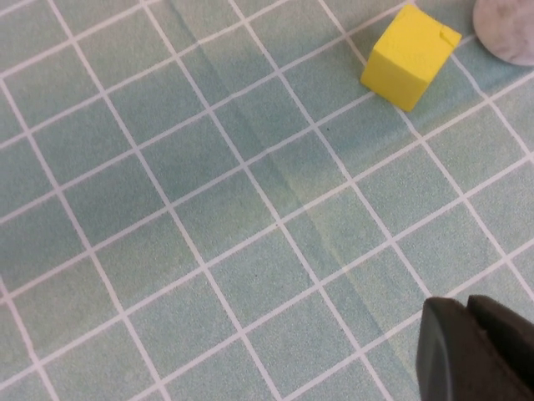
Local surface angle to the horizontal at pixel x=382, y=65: 89 deg
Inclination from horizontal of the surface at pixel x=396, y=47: 2 deg
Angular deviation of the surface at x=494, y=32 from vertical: 6 deg
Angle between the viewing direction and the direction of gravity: 16 deg
